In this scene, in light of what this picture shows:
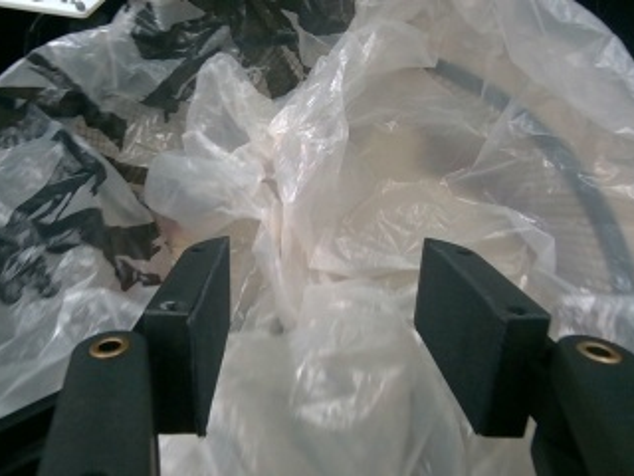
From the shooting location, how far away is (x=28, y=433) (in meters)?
0.06

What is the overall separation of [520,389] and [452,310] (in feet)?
0.07

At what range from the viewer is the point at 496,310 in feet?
0.25

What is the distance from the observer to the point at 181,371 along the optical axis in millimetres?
73

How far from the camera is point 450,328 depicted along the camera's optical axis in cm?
9.3

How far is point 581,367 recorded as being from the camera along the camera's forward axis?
6.6cm

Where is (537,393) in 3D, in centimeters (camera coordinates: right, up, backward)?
(3.7, -2.6, -7.4)

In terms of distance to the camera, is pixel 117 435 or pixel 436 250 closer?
pixel 117 435

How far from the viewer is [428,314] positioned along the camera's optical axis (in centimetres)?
11.0

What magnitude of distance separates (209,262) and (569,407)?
0.226ft

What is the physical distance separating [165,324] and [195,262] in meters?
0.02

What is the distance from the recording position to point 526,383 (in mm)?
77

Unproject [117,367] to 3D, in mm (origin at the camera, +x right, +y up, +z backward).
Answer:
(-29, -19, -61)

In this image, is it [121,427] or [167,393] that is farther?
[167,393]

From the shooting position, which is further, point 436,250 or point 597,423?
point 436,250

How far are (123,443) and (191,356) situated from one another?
0.082 feet

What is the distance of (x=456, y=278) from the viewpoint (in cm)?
9.2
